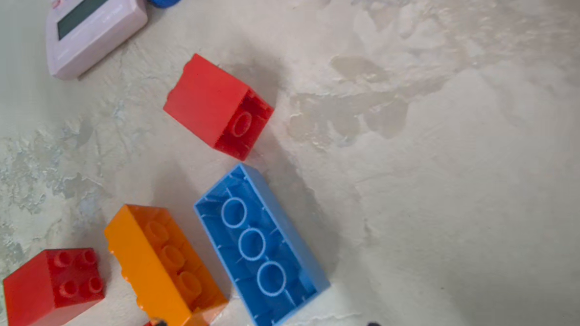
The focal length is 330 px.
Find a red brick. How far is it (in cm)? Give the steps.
Location: (218, 104)
Endpoints: (176, 83), (260, 135)
Size in the image = √((260 - 176)² + (135 - 83)²) = 99 px
True size ≈ 5.0 cm
Depth = focal length · true size / size in the image = 330 · 5.0 / 99 = 16.7 cm
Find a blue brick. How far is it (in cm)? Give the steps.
Location: (260, 249)
Endpoints: (215, 184), (296, 311)
Size in the image = √((296 - 215)² + (311 - 184)²) = 151 px
True size ≈ 6.5 cm
Depth = focal length · true size / size in the image = 330 · 6.5 / 151 = 14.2 cm
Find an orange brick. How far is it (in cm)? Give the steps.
Location: (165, 265)
Endpoints: (132, 288), (193, 248)
Size in the image = √((193 - 132)² + (288 - 248)²) = 73 px
True size ≈ 3.6 cm
Depth = focal length · true size / size in the image = 330 · 3.6 / 73 = 16.3 cm
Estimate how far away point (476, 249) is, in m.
0.134
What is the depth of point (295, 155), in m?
0.172
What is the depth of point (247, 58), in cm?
19.5
